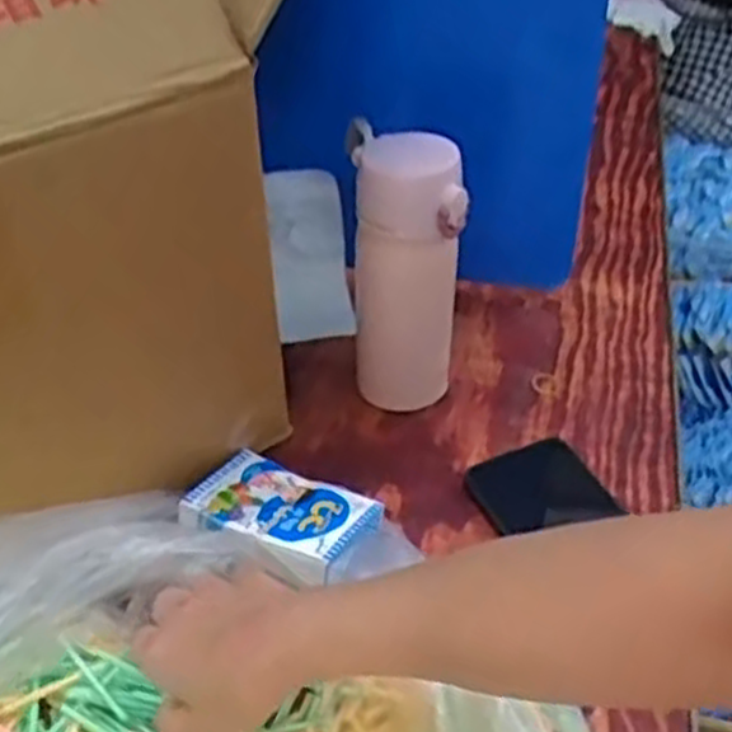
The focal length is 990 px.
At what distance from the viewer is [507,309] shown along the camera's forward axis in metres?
0.815

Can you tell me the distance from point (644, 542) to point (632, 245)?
1.978ft

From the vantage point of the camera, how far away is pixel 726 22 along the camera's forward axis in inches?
57.05

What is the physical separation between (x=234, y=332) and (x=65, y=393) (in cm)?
10.6

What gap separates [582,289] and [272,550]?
0.409 metres

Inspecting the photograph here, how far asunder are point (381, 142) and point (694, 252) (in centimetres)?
59.7

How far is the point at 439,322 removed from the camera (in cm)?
67.7

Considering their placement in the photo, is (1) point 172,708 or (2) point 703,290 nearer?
(1) point 172,708

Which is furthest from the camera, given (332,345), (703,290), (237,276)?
(703,290)

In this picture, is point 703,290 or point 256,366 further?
point 703,290

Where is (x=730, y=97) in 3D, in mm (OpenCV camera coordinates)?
(527, -389, 1426)

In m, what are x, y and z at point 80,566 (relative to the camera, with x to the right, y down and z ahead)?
(-0.153, 0.108, 0.532)

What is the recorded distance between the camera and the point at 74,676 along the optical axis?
1.711 feet

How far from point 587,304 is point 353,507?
329 millimetres

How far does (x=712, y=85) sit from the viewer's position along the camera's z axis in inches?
56.48

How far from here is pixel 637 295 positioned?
829 mm

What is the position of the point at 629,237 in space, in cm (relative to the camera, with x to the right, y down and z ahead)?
(24.8, -12.1, 92.4)

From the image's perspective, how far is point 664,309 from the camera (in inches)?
32.64

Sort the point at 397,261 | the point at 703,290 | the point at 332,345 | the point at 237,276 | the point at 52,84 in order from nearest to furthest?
1. the point at 52,84
2. the point at 237,276
3. the point at 397,261
4. the point at 332,345
5. the point at 703,290

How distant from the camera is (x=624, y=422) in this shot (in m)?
0.704

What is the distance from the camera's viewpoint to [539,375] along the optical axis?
2.437 feet

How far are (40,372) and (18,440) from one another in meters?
0.038

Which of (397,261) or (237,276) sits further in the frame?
(397,261)
